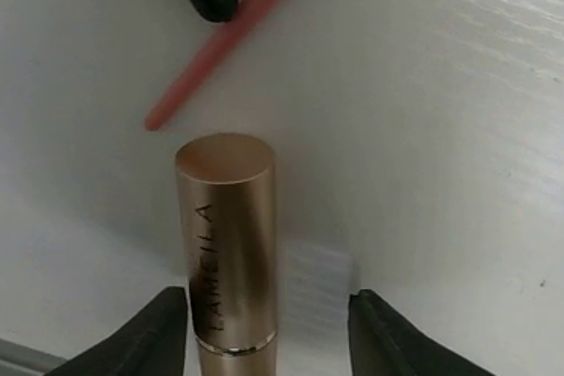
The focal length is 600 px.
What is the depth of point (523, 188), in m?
0.129
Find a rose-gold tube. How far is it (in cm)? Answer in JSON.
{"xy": [224, 169], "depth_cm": 12.1}
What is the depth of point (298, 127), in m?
0.127
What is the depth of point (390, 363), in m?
0.096
